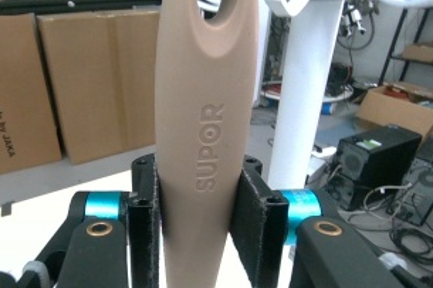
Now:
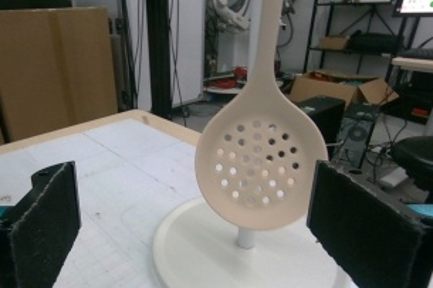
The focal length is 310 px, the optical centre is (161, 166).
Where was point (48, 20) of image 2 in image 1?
[107, 26]
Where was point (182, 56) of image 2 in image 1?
hidden
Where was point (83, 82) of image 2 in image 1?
[135, 87]
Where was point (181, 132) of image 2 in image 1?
hidden
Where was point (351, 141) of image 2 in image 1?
[421, 185]
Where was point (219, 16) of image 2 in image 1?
[288, 17]
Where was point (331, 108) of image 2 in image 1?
[402, 144]
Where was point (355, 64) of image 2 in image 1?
out of view
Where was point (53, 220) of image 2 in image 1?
on the gripper
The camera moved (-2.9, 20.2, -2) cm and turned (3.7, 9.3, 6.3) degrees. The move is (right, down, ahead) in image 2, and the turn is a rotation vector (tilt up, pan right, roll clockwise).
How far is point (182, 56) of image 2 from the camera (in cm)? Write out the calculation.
In image 1: hidden, so can't triangulate
Estimated depth: about 260.5 cm
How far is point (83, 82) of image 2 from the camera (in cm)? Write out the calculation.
In image 1: (135, 87)
Lens distortion: small
Corrected for the turn = (135, 87) rotated by (-3.7, -9.3, -6.3) degrees = (76, 112)
Disparity in y = 112 - 82 = 30 px
Pixels from centre = 112 - 166 = -54 px
Depth = (focal length * move down - pixels from centre * move ahead) / disparity = (310 * 20.2 - (-54) * (-2)) / 30 = (6262 - 108) / 30 = 6154 / 30 = 205.1 cm
